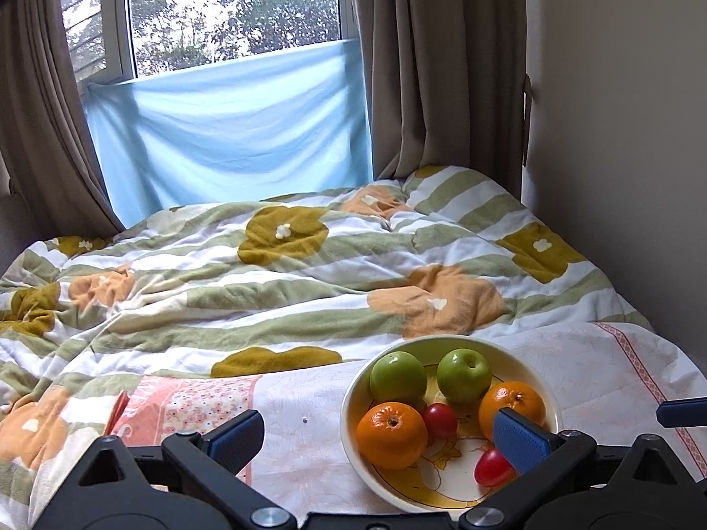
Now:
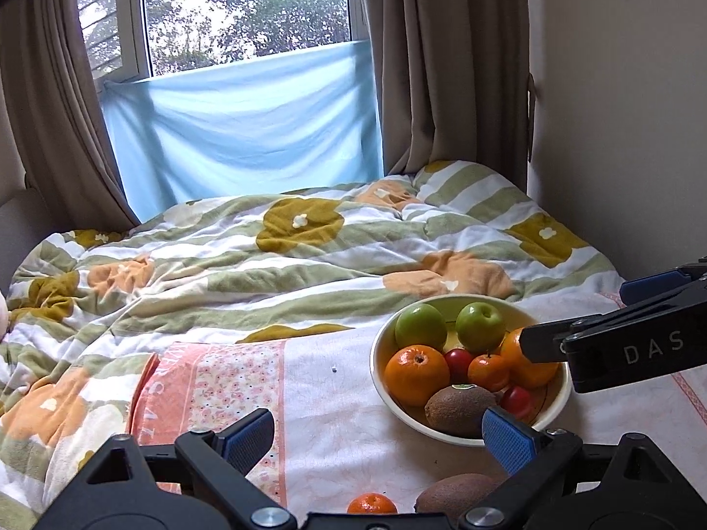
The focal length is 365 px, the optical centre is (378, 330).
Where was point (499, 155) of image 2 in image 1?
[492, 160]
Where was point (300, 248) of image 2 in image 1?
[282, 260]
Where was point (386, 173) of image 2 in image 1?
[375, 177]
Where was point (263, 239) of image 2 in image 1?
[245, 250]
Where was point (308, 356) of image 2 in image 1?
[278, 402]
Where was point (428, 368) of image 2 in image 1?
[402, 433]
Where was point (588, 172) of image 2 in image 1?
[586, 179]
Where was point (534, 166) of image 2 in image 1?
[529, 171]
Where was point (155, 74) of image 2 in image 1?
[141, 74]
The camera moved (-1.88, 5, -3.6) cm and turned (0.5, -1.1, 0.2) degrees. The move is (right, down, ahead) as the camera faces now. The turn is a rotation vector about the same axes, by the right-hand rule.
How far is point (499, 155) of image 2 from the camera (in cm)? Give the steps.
Same point in image 1: (492, 160)
Lens distortion: too large to triangulate
Estimated depth: about 134.0 cm
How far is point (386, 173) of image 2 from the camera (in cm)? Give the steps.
Same point in image 1: (375, 177)
Lens distortion: too large to triangulate
Estimated depth: about 138.0 cm
